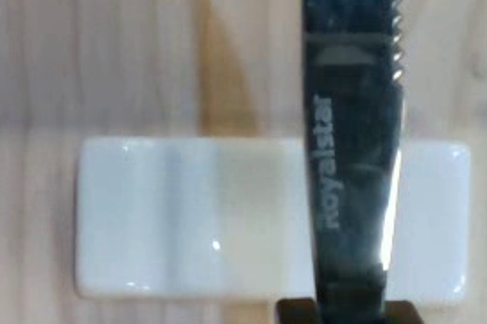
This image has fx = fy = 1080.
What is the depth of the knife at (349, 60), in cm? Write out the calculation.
Physical span ≈ 1.4 cm
Endpoints: (302, 62), (399, 58)
Span in pixels = √((399 − 302)² + (62 − 58)²) = 97 px
Distance from the camera = focal length × physical span ÷ span in pixels = 1080 × 1.4 ÷ 97 = 15.6 cm
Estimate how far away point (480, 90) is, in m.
0.30
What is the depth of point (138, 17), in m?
0.32
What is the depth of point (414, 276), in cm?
28.0
